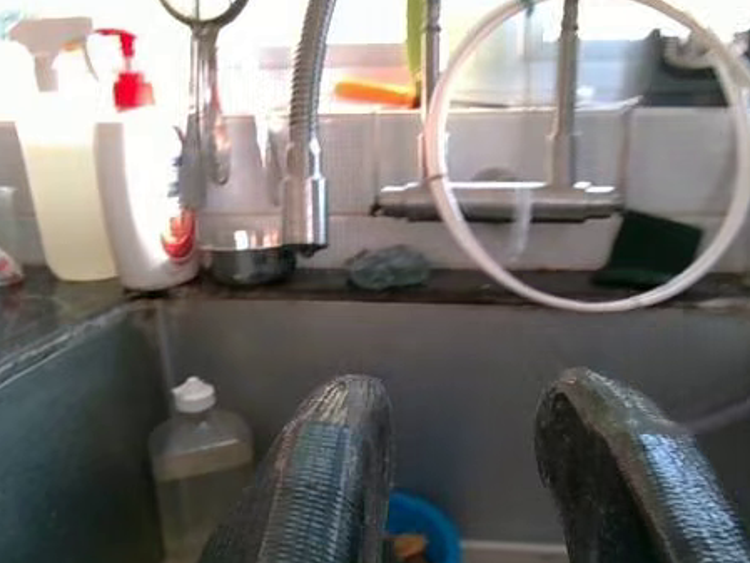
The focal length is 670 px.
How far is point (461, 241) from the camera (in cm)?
48.6
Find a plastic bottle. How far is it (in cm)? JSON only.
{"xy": [136, 146], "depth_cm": 50.4}
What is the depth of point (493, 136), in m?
0.526
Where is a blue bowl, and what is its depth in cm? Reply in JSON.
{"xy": [410, 513], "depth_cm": 55.8}
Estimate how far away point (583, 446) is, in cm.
8.3
